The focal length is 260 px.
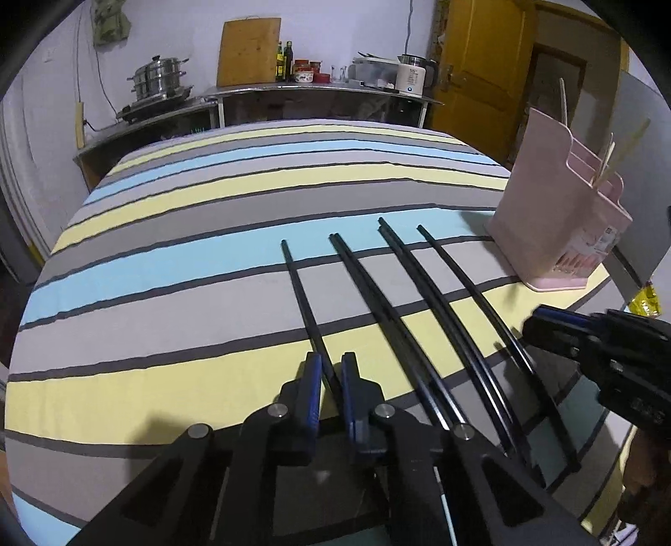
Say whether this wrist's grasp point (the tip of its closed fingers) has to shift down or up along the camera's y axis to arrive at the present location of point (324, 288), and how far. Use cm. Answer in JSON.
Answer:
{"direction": "up", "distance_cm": 3.8}

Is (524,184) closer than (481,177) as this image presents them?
Yes

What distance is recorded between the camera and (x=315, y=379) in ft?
0.33

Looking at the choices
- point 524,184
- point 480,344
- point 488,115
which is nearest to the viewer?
point 480,344

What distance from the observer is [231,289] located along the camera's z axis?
0.15m

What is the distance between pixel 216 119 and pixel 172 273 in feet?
3.48

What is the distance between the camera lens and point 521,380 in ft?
0.42

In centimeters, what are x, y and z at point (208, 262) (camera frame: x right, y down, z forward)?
(-8.9, -2.2, 16.8)

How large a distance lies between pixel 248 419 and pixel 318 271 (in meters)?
0.11

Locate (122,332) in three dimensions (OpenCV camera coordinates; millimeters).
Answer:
(-137, 25, 125)

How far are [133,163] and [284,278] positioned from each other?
402 millimetres

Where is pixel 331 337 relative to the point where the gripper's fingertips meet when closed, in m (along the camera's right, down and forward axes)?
(0.000, -0.011, 0.010)

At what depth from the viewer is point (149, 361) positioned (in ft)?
0.39

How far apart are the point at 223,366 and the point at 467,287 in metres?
0.17

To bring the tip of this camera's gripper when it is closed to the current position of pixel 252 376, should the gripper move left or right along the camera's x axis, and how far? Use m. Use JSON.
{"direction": "left", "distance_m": 0.041}

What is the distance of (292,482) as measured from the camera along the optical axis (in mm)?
91

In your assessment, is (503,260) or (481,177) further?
(481,177)

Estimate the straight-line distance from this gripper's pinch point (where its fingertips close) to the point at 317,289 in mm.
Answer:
49

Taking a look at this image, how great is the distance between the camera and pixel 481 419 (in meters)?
0.11

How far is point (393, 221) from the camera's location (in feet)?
0.70

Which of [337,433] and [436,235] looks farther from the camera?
[436,235]

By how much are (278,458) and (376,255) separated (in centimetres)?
14.9

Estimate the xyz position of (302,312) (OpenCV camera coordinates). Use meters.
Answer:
(-0.018, 0.011, 0.149)

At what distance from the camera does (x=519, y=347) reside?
0.458ft

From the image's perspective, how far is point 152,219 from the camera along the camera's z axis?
7.79 inches

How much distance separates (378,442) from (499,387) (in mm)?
102

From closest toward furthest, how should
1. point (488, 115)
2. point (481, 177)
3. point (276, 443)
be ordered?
1. point (276, 443)
2. point (481, 177)
3. point (488, 115)
